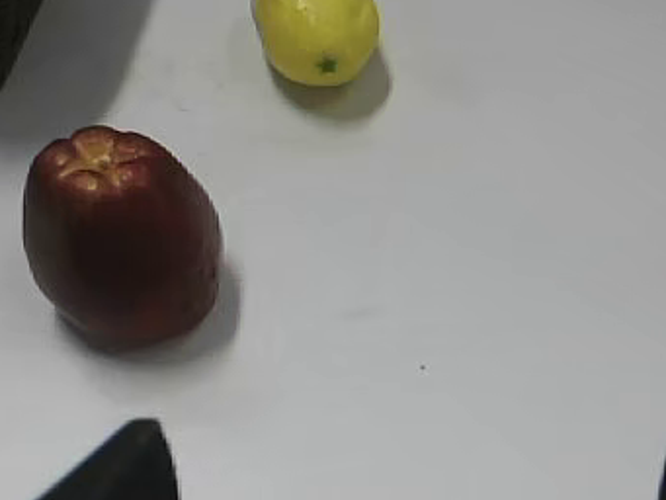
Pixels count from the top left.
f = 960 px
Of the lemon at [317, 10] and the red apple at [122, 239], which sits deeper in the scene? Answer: the lemon
